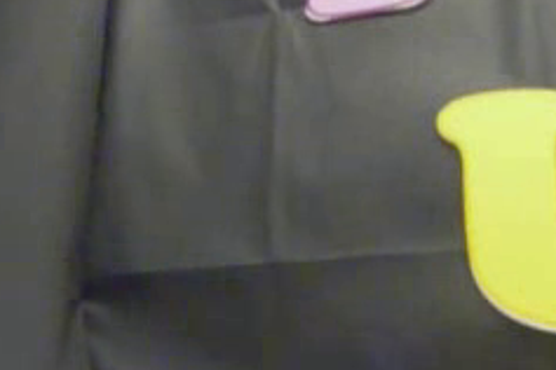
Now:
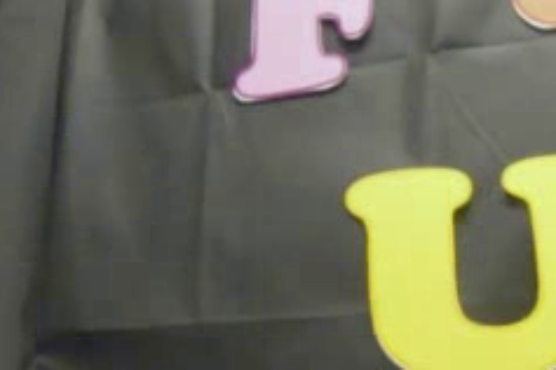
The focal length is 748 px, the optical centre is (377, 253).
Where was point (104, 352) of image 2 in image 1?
[156, 297]
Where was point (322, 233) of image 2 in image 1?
[409, 161]
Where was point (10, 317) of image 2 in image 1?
[54, 257]
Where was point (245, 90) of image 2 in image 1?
[318, 9]
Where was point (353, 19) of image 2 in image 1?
out of view
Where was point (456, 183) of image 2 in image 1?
out of view
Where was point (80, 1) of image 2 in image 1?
out of view
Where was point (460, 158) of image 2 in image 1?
out of view
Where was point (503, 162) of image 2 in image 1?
out of view
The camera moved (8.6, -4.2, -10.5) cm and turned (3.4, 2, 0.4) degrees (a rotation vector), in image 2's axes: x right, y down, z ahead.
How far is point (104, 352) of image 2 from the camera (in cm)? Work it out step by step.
Same point in image 1: (156, 297)
Lens distortion: too large to triangulate
Depth ≈ 107.2 cm
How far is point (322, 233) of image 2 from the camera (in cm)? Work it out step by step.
Same point in image 1: (409, 161)
Lens distortion: too large to triangulate
Depth ≈ 102.9 cm
